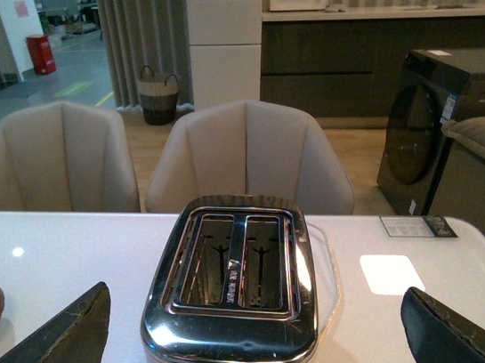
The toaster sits 0.210 meters from the gripper's fingertips.
